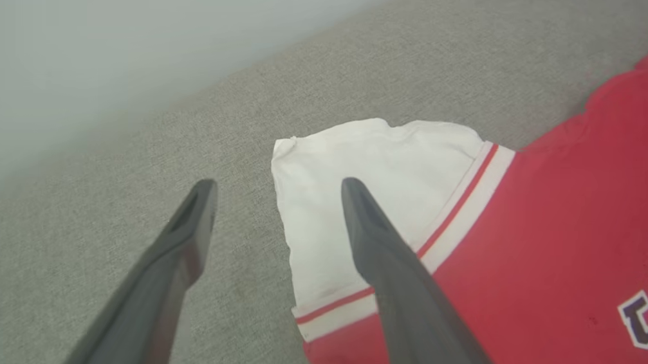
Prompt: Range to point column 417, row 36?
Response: 30.1 centimetres.

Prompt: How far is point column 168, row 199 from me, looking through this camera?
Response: 23.0 centimetres.

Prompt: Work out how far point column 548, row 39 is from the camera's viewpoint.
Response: 28.0 centimetres.

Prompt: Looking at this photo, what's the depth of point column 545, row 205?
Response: 20.3 centimetres.

